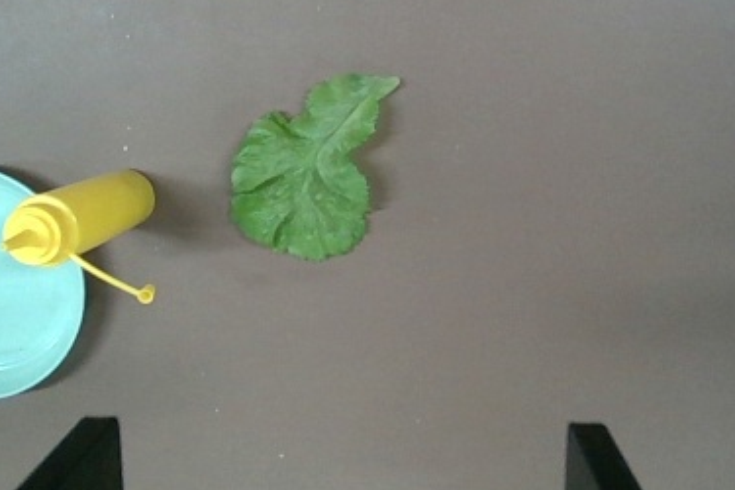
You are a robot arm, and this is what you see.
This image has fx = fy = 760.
If a cloth were dragged sideways across the view toward the right, which would be the final one it met, the bottle at <77, 214> or the lettuce leaf? Answer in JSON.
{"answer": "the lettuce leaf"}
If every pixel's x is replaced by image width minus x, does the lettuce leaf then sit to the right or left of the bottle at <77, 214>? Answer in JSON.
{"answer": "left"}
